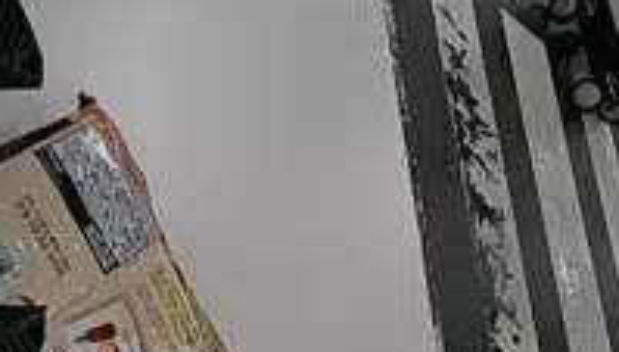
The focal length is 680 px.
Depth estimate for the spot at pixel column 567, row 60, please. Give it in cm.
roughly 402 cm
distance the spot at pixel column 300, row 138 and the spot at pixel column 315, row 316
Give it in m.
roughly 0.13 m
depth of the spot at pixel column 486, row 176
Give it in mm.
roughly 2667 mm
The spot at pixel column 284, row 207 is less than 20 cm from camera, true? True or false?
false
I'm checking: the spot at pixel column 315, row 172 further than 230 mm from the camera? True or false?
true
